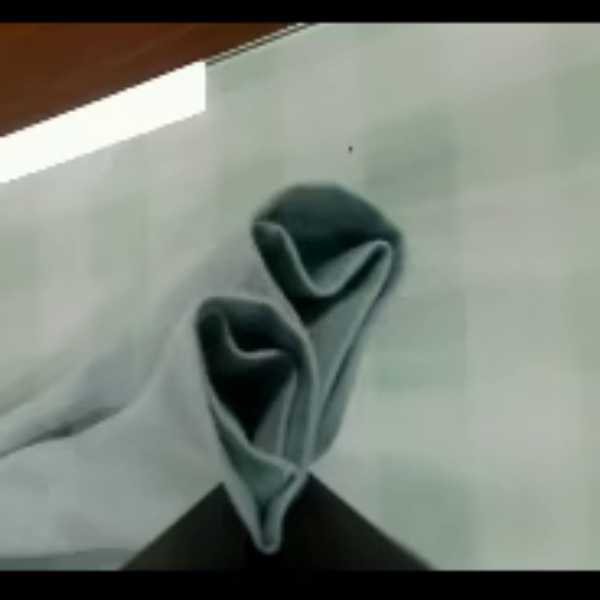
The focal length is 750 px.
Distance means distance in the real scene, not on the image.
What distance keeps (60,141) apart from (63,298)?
0.091m

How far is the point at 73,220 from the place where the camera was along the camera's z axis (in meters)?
0.407

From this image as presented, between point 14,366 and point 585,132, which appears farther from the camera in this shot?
point 14,366

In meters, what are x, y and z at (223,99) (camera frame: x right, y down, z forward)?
(-0.037, -0.098, 0.368)

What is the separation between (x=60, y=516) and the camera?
35.2 centimetres

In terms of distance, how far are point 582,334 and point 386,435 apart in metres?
0.085

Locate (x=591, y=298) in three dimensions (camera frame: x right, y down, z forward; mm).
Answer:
(105, 0, 276)

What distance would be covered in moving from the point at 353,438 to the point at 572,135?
0.473ft

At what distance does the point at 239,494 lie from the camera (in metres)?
0.168

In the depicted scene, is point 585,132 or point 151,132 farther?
point 151,132

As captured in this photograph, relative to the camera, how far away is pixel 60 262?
407 mm

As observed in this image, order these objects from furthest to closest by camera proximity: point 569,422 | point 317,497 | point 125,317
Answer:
1. point 125,317
2. point 569,422
3. point 317,497

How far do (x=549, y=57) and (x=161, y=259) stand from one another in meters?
0.195

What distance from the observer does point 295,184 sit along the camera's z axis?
340 millimetres

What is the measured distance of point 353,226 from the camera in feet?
1.041

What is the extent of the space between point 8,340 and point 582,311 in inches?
11.93

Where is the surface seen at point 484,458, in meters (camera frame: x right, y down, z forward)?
(0.070, 0.061, 0.287)

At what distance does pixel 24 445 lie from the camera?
0.377 meters

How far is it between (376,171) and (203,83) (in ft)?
0.362

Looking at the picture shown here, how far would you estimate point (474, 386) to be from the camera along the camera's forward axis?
29.2cm

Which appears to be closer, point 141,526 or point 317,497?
point 317,497

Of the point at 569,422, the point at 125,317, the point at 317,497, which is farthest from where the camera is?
the point at 125,317

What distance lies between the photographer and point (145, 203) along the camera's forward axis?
38.3 cm
